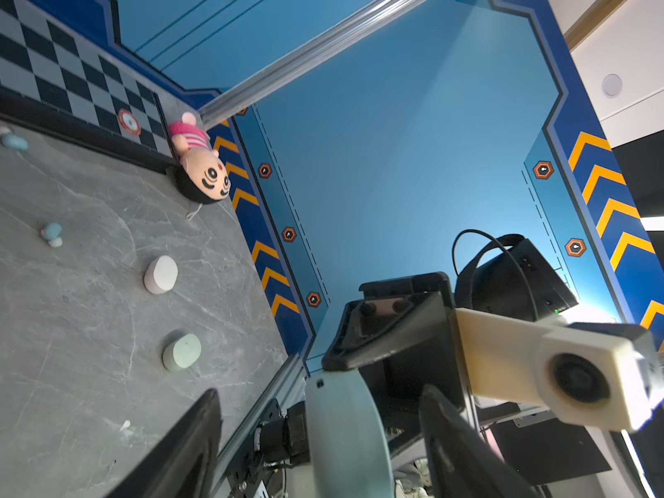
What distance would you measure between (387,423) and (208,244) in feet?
1.791

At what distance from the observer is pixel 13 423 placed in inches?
9.43

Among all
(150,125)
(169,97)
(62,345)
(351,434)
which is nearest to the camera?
(351,434)

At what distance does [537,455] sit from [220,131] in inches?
50.34

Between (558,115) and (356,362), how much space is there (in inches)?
34.39

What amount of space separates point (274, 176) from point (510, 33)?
710 millimetres

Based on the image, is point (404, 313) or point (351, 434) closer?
point (351, 434)

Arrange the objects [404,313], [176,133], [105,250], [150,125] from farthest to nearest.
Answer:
[176,133], [150,125], [105,250], [404,313]

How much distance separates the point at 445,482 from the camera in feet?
0.277

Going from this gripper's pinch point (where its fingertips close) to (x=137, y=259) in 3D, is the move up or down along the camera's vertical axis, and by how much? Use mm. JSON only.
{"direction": "up", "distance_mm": 34}

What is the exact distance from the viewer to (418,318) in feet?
0.517

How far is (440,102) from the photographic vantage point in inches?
29.47

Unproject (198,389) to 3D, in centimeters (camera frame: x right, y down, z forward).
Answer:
(-21.7, 21.3, 44.9)

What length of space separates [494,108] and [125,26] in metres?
0.847

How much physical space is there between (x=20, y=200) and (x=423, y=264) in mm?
776

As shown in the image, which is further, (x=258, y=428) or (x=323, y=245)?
(x=323, y=245)

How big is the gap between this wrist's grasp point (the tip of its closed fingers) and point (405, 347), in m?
0.069

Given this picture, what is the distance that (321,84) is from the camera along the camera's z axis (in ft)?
2.617

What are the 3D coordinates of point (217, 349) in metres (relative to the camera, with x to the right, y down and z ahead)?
(-0.217, 0.176, 0.521)

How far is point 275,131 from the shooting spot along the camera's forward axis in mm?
827

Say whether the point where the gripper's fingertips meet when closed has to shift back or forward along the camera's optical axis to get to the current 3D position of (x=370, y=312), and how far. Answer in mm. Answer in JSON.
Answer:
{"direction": "forward", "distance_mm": 92}

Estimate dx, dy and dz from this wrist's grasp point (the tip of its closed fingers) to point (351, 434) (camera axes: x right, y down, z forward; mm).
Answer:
(12, 17, 13)

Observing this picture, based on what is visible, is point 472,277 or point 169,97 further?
point 169,97

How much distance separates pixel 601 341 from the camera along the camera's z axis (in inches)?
4.88

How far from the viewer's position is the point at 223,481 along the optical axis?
432 millimetres

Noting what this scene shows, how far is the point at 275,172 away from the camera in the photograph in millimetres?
834

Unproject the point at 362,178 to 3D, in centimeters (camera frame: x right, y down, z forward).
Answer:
(8.4, -18.8, 79.3)
